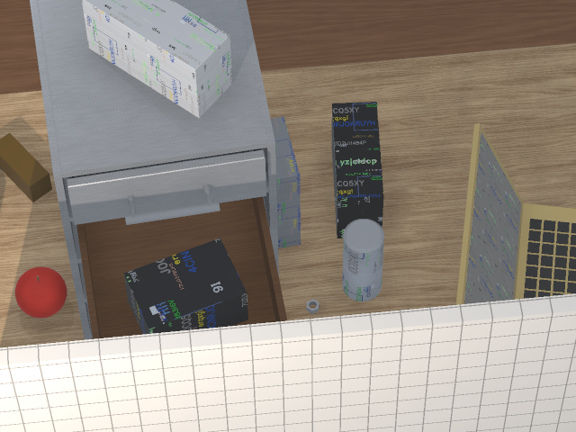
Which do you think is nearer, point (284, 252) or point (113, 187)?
point (113, 187)

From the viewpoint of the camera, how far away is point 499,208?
282.0cm

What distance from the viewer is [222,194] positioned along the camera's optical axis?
2.470 meters

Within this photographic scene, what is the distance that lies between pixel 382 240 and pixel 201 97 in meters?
0.443

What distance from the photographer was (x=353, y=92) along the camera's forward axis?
304.2 cm

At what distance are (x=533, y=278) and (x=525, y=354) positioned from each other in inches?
24.71

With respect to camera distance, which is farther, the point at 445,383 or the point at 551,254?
the point at 551,254

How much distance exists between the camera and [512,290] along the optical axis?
283.4cm

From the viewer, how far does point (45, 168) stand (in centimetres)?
297.7

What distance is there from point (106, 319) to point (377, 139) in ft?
1.779

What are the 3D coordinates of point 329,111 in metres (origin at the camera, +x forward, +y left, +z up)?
(3.025, -0.060, 0.150)

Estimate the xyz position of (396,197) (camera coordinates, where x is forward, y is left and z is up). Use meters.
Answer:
(2.945, -0.151, 0.026)

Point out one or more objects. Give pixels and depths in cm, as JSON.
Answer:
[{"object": "block", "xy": [23, 168], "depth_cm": 292.9}, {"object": "box", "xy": [163, 49], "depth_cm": 237.3}]

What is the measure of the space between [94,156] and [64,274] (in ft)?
1.653

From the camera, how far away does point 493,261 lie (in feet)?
9.090

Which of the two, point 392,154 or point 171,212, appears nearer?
point 171,212

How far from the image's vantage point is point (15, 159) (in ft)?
9.636

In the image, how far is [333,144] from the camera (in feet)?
9.553
